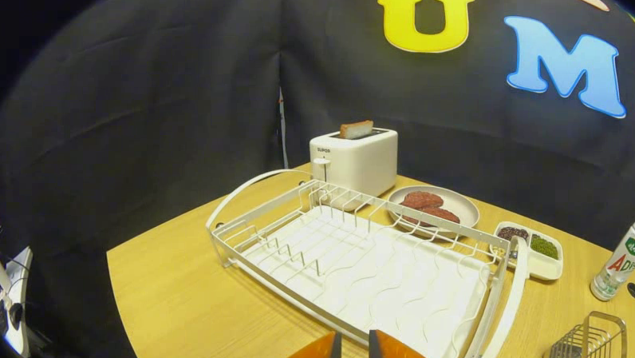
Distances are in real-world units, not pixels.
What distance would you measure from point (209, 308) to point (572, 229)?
2.878ft

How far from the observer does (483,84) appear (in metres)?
0.56

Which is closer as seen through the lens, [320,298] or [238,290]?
[320,298]

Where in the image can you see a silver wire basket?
(581, 356)

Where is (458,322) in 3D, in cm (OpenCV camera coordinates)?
(16.8, 19.3, 23.5)

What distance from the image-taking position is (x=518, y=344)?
0.611 feet

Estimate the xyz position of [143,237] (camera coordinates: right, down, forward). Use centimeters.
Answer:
(-44.5, 13.5, 54.0)

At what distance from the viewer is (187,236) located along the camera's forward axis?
1.737ft

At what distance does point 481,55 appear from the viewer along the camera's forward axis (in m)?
0.53

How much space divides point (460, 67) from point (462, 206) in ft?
1.47

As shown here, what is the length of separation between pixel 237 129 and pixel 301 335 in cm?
88.7

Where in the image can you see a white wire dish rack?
(358, 276)

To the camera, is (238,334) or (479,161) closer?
(238,334)

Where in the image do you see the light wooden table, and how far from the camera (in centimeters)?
(176,309), 30.6 centimeters

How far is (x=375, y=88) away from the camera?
0.78 meters

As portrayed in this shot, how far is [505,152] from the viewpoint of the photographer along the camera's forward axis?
0.57 m

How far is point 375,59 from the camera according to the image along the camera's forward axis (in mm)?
749

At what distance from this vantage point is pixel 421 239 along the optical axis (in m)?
0.42

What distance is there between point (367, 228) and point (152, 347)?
42.3cm

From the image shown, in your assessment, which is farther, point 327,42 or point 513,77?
point 327,42
